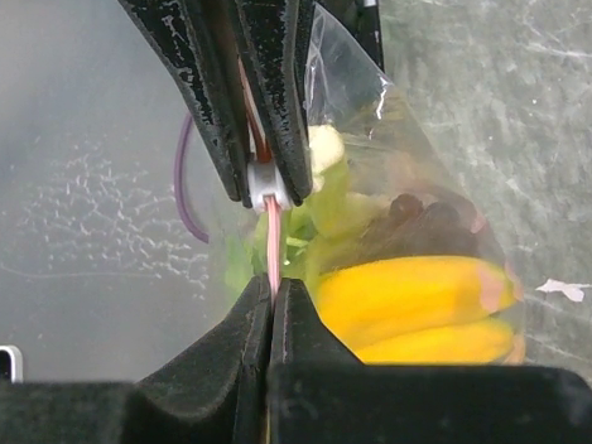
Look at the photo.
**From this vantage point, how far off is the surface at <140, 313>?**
51.4 centimeters

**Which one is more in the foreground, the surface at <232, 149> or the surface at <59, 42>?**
The surface at <232, 149>

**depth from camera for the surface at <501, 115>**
44.4 centimeters

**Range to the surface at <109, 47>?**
56.0 centimeters

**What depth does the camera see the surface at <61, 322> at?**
53.8 centimeters

